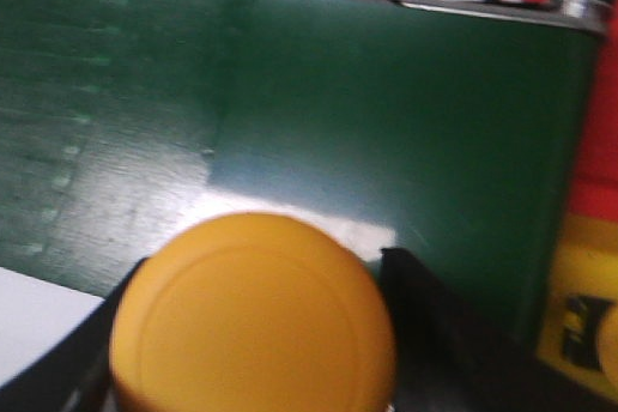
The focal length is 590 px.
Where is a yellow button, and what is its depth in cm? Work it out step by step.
Position in the image: (253, 332)
Opposite edges: (114, 325), (391, 325)
Span in the image = 391 - 114 = 277 px
Real span ≈ 3.9 cm
Depth = focal length × real span / span in the image = 590 × 3.9 / 277 = 8.3 cm
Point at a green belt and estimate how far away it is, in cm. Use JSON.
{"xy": [248, 128], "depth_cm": 25.2}
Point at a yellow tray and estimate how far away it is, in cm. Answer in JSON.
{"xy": [609, 254], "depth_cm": 27.0}
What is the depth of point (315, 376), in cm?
7.8
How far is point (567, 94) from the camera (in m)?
0.23
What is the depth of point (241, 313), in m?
0.08
